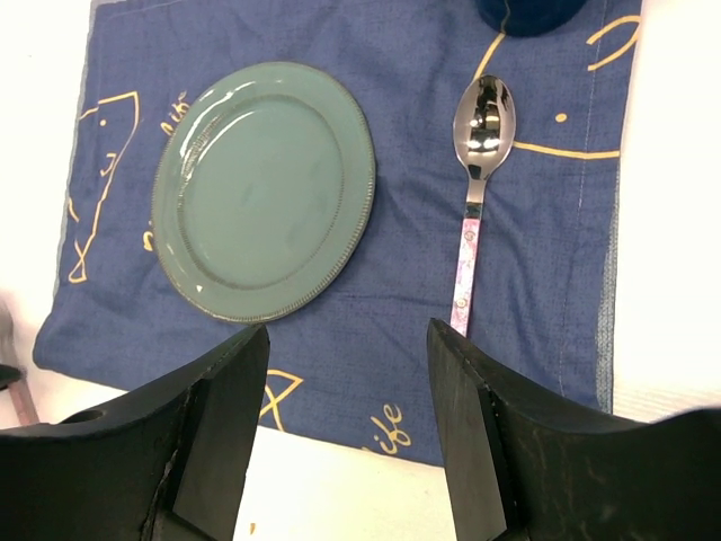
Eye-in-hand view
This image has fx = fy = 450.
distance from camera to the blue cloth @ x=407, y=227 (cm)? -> 32.0 cm
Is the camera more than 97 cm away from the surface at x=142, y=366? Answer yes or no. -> No
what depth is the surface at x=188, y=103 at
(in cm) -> 41.7 cm
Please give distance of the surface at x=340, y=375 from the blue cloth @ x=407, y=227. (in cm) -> 12.1 cm
